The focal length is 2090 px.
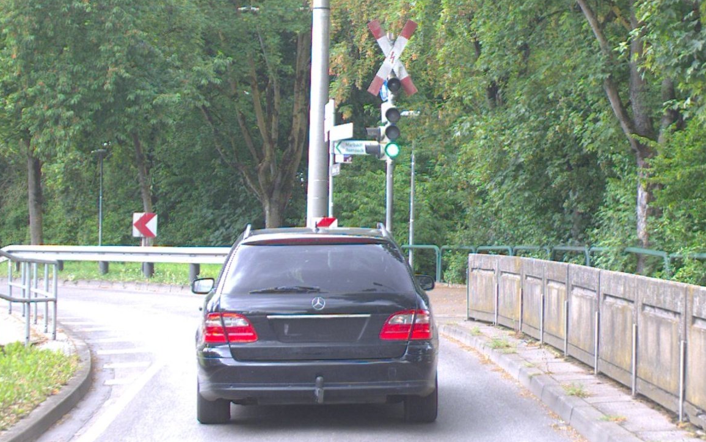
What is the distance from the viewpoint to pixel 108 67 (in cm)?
4780

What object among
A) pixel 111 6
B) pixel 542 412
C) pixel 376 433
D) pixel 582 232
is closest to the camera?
pixel 376 433

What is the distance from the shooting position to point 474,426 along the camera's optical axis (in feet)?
50.6

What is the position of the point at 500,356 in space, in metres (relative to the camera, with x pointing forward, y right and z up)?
(22.81, 1.61, -1.47)

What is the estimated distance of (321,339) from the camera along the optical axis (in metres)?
14.2

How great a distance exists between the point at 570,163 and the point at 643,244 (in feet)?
15.6

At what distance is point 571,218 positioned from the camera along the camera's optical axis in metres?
39.2

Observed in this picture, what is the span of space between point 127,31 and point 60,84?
1.95m

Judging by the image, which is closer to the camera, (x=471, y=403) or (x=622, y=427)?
(x=622, y=427)

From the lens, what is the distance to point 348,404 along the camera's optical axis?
14.3m

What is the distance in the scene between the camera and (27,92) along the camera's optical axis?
4860 centimetres

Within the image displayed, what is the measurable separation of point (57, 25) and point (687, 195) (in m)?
23.9

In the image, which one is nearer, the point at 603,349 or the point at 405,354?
the point at 405,354

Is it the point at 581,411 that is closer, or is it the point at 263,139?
the point at 581,411

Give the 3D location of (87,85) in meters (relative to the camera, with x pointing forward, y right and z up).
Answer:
(47.47, -6.00, 3.04)

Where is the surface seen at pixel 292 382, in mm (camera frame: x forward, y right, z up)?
(14177, -411, -1084)

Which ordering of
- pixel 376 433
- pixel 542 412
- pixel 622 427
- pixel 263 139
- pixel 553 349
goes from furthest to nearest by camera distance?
pixel 263 139
pixel 553 349
pixel 542 412
pixel 376 433
pixel 622 427

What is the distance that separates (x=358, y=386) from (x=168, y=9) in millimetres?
38635

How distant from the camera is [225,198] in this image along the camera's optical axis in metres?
64.7

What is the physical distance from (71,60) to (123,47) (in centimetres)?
146

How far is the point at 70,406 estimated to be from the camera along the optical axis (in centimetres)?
1568

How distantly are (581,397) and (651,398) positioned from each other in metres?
0.73

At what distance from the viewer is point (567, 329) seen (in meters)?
21.4
